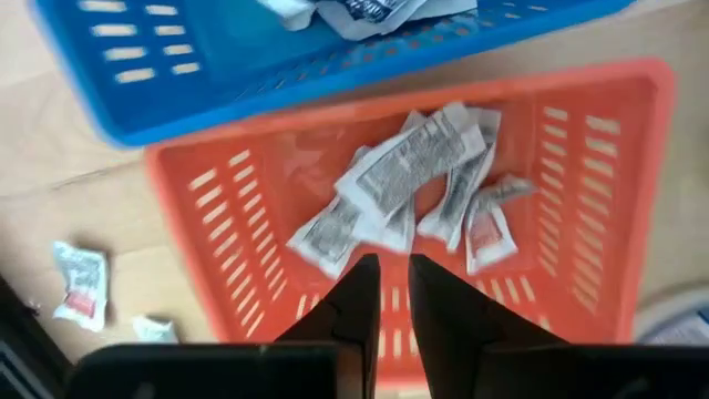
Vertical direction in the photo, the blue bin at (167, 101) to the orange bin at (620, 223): down.
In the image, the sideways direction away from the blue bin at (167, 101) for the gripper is right.
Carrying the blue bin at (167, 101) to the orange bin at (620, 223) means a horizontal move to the right in the frame.
